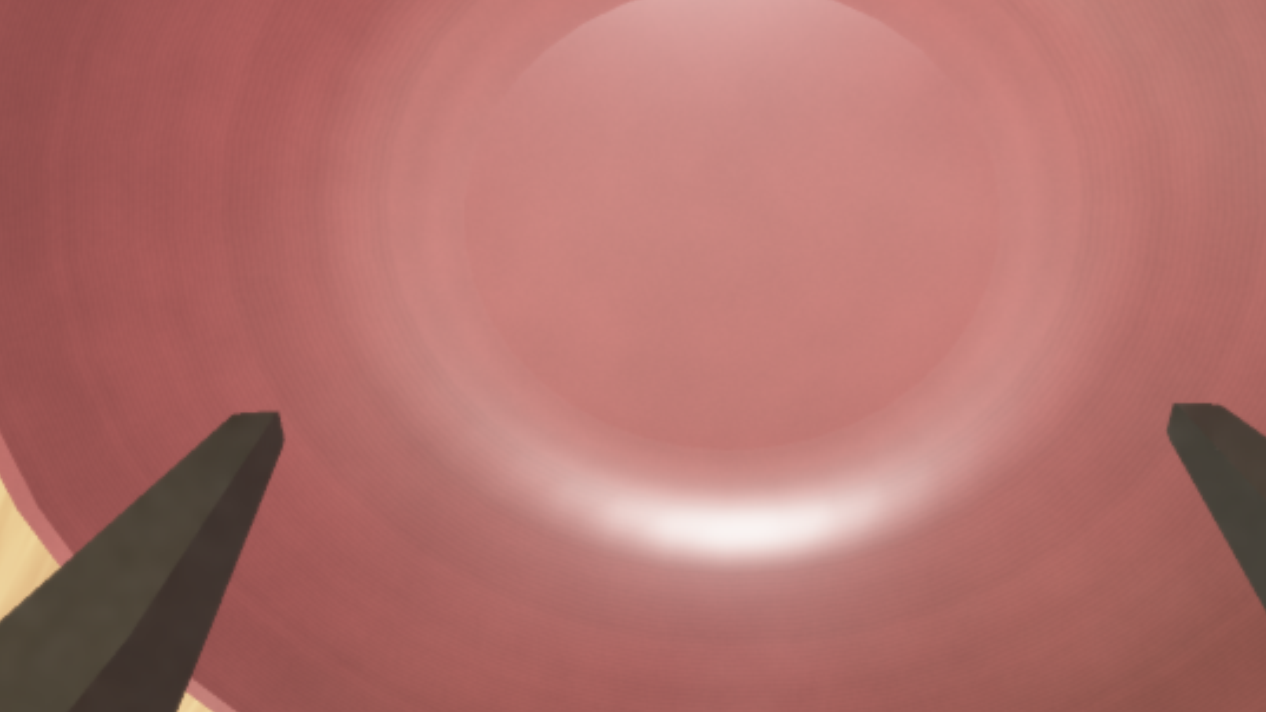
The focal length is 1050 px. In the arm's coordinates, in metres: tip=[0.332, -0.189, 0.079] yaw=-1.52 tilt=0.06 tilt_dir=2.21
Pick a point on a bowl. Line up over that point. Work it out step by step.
Bowl: pixel (741, 173)
Going straight down, the gripper lands at: (721, 249)
Error right in the image ≈ 0.003 m
Error up in the image ≈ 0.013 m
Image right, in the arm's axes = (cos(yaw), sin(yaw)) = (cos(-1.52), sin(-1.52)) = (0.051, -0.999)
Image up, in the arm's axes = (-sin(yaw), cos(yaw)) = (0.999, 0.051)
Move = error right × image right + error up × image up = 0.003 × (0.051, -0.999) + 0.013 × (0.999, 0.051) = (0.013, -0.002) m
New position = tip + move = (0.332, -0.189) + (0.013, -0.002) = (0.345, -0.191) m
Distance to move = √(0.013² + (-0.002)²) = 0.013 m
Lined up to begin with (within 0.02 m)? 0.013 < 0.02, so yes
